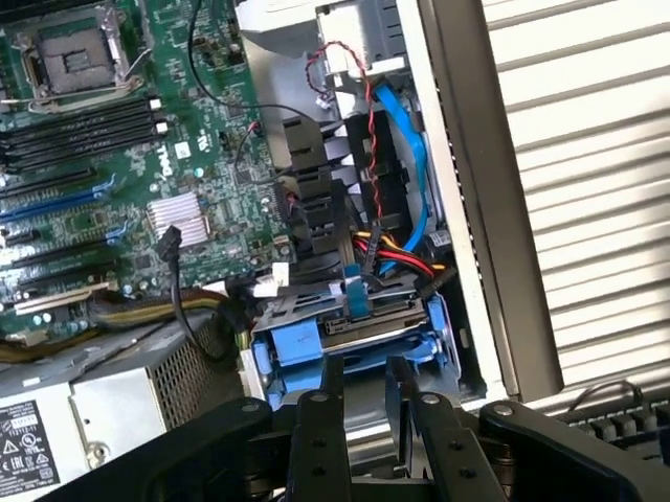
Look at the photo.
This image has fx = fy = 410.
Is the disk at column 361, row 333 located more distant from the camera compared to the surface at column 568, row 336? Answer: No
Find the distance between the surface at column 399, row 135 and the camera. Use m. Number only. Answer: 0.283
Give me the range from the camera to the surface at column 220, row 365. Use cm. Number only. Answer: 34.4
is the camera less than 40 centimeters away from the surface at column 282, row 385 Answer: Yes
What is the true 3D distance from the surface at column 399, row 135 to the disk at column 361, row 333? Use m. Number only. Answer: 0.137
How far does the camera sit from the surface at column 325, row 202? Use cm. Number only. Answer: 29.7
